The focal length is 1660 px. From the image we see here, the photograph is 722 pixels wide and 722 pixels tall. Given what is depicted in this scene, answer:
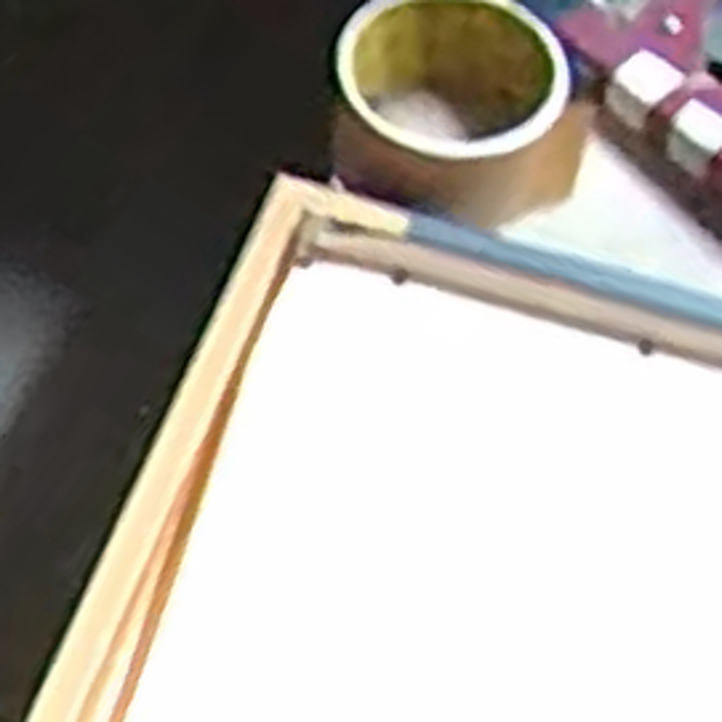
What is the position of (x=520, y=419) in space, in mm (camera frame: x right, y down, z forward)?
(60, 22, 630)

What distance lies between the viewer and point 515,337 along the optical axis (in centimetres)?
60.5

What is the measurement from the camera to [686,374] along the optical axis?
23.34 inches

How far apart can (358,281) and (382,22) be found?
0.323 feet

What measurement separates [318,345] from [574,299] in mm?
103

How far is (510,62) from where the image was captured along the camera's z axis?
627mm

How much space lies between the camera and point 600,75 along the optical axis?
653mm

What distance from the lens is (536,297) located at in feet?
1.946

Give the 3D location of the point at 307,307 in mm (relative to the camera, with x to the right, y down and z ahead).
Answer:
(-20, -20, 623)

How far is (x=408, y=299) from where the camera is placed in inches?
23.93

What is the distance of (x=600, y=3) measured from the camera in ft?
2.184

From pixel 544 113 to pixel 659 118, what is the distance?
2.72 inches

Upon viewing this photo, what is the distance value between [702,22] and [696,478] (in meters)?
0.182

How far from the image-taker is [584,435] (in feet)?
2.051

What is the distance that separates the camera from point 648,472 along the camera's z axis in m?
0.625

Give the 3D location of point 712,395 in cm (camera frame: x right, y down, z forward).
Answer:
(12.5, 1.2, 59.5)
